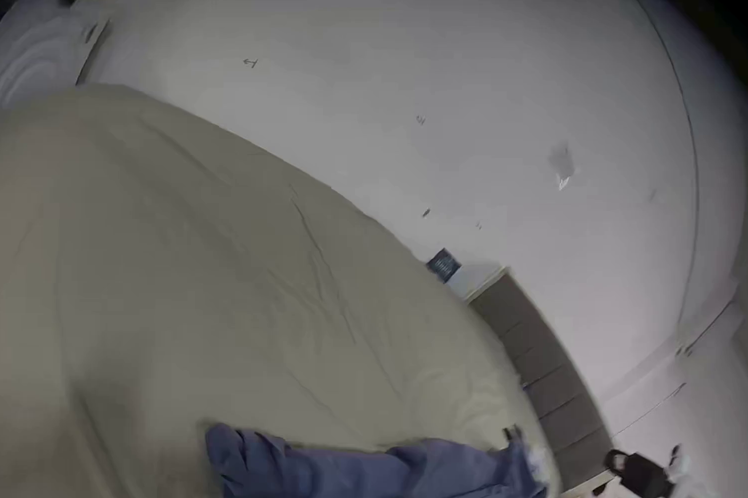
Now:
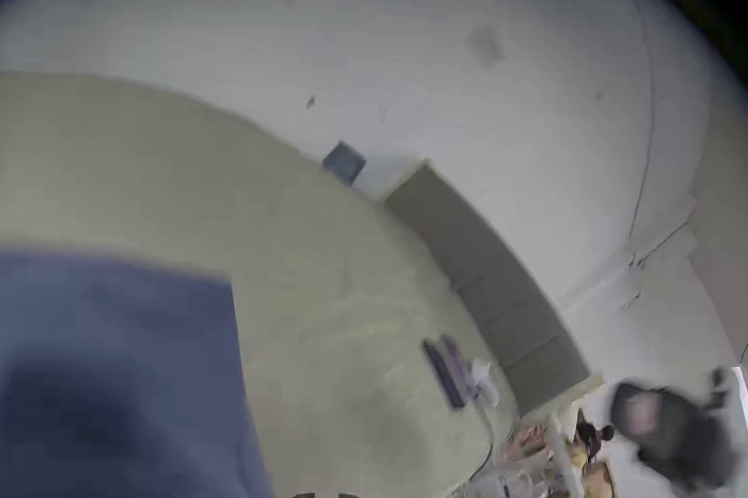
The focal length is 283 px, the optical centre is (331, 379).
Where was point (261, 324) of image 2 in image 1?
[447, 414]
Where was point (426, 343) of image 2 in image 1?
[504, 431]
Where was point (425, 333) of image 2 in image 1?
[504, 423]
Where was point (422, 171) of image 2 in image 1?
[503, 278]
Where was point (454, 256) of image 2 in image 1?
[524, 357]
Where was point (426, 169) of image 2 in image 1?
[506, 277]
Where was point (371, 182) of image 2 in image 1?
[460, 283]
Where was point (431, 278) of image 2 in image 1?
[506, 376]
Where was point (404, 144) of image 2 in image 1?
[490, 252]
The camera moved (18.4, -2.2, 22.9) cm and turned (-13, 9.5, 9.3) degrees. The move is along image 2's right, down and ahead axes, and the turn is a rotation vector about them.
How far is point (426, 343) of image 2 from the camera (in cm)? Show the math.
In image 1: (504, 431)
Lens distortion: too large to triangulate
Depth by eye ≈ 54.5 cm
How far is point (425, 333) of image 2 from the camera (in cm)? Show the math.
In image 1: (504, 423)
Lens distortion: too large to triangulate
Depth by eye ≈ 57.4 cm
